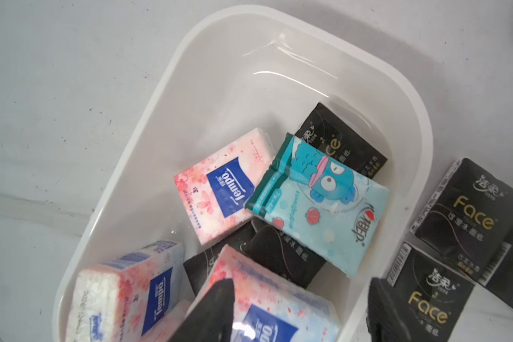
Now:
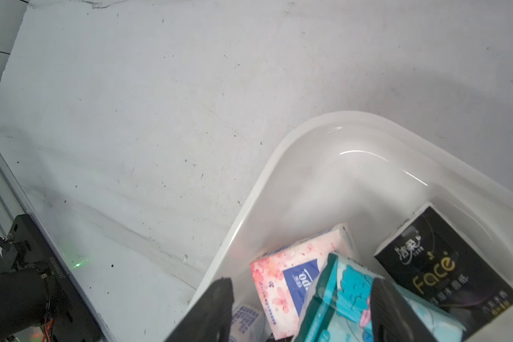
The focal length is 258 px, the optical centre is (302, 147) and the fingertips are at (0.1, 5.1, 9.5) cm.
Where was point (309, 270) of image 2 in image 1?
[231, 169]
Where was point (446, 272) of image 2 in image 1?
[334, 150]
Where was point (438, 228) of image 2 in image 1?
[326, 116]
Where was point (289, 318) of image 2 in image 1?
[214, 218]
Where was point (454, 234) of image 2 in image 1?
[338, 120]
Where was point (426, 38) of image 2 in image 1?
out of view
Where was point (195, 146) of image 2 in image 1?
[100, 93]
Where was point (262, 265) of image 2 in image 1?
[186, 174]
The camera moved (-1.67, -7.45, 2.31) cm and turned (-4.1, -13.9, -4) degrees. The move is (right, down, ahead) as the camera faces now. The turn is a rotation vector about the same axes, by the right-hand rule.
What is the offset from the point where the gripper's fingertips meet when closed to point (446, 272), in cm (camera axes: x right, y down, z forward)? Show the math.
Same point in image 1: (334, 150)
Lens distortion: small
Corrected for the turn = (334, 150) rotated by (4.1, 13.9, 4) degrees = (401, 136)
Disparity in y = 136 − 272 = -136 px
Pixels from centre = 136 − 147 = -11 px
Depth = (focal length × move down − pixels from centre × move ahead) / disparity = (258 × (-7.45) − (-11) × 2.31) / (-136) = (-1922.1 − (-25.41)) / (-136) = -1896.69 / (-136) = 13.9 cm
Right of the camera ≈ 7.8 cm
Down from the camera ≈ 6.3 cm
Offset = (right, down, depth) − fingertips = (7.8, 6.3, 13.9) − (0.1, 5.1, 9.5) = (7.7, 1.2, 4.4) cm
Is that point where the fingertips would close? no
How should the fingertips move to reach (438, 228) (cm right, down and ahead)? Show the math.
Same point in image 1: (326, 116)
Lens distortion: small
Corrected for the turn = (326, 116) rotated by (4.1, 13.9, 4) degrees = (396, 99)
Disparity in y = 99 − 228 = -129 px
Pixels from centre = 99 − 147 = -48 px
Depth = (focal length × move down − pixels from centre × move ahead) / disparity = (258 × (-7.45) − (-48) × 2.31) / (-129) = (-1922.1 − (-110.88)) / (-129) = -1811.22 / (-129) = 14.0 cm
Right of the camera ≈ 7.4 cm
Down from the camera ≈ 4.1 cm
Offset = (right, down, depth) − fingertips = (7.4, 4.1, 14.0) − (0.1, 5.1, 9.5) = (7.3, -1.0, 4.5) cm
Is that point where the fingertips would close? no
